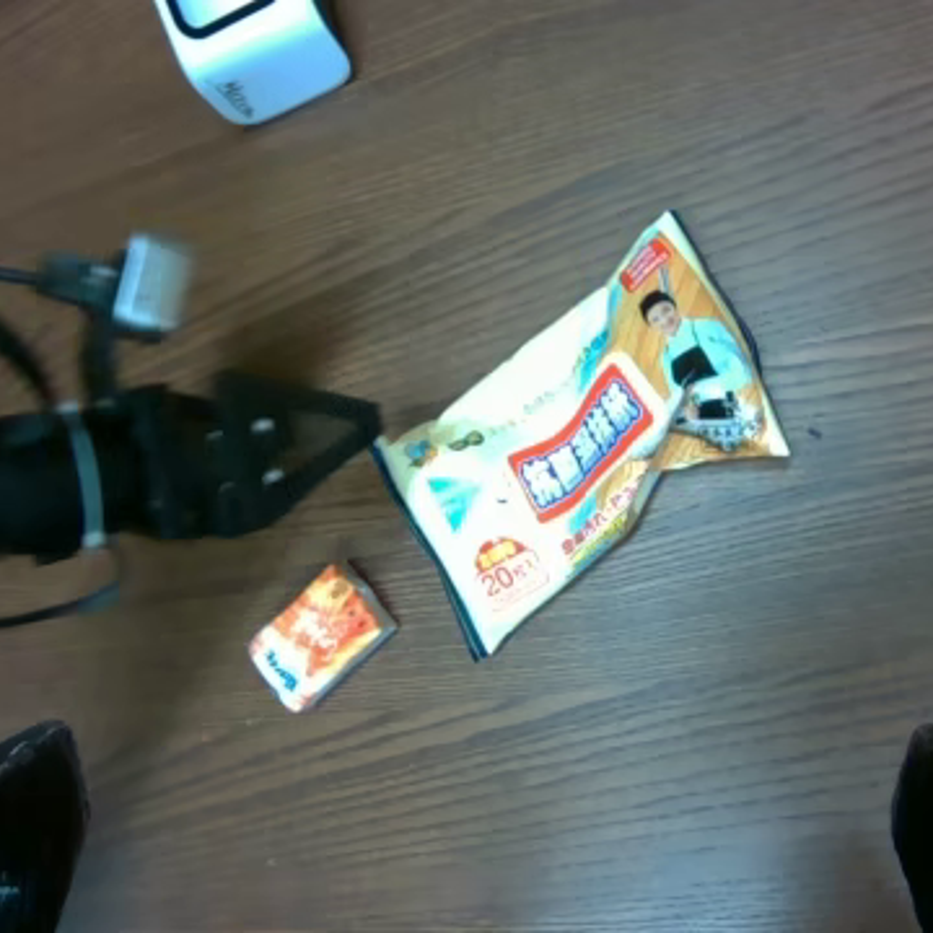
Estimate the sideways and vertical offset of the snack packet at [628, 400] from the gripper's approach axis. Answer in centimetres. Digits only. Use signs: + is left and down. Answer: (-6.8, 7.2)
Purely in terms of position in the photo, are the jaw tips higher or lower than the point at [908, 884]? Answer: higher
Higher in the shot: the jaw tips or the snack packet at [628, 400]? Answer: the snack packet at [628, 400]
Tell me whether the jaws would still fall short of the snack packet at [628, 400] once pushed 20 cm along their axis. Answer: yes
